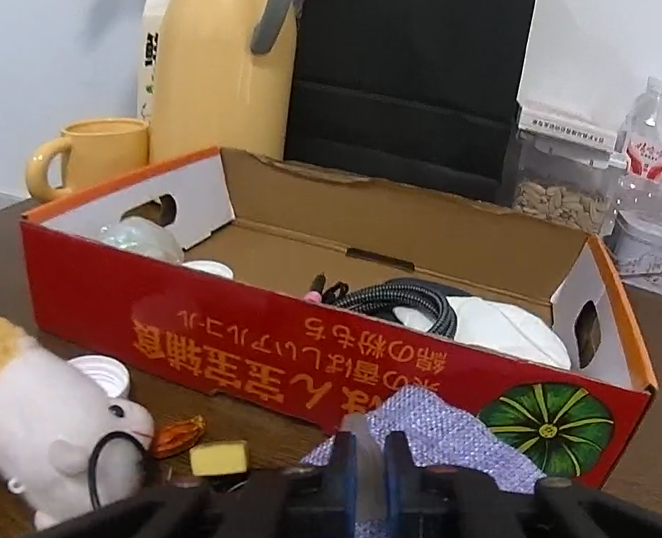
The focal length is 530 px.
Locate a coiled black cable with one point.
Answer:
(403,301)

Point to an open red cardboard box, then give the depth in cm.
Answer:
(298, 353), 22.2 cm

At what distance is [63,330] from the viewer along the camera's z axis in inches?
10.94

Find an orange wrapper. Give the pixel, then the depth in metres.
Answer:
(182, 431), 0.216 metres

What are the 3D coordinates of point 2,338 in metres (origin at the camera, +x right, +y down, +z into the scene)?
(-0.136, 0.025, 0.185)

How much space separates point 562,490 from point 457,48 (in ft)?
1.669

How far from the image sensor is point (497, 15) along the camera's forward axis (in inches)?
18.54

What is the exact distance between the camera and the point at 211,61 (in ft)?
1.456

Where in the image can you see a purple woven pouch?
(439,431)

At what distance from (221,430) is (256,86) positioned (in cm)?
33.5

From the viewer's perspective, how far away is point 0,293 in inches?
12.65

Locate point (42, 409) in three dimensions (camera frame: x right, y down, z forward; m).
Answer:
(-0.105, 0.048, 0.164)

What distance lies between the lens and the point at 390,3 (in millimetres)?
516

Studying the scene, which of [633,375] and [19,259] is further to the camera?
[19,259]

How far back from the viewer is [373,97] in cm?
55.3

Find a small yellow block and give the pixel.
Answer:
(220, 456)

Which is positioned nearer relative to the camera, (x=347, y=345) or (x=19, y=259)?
(x=347, y=345)

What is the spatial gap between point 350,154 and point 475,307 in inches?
13.43

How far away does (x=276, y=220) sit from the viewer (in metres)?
0.461

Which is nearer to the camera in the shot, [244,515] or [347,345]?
[244,515]

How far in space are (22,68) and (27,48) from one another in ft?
0.136

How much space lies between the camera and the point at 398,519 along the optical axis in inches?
3.35
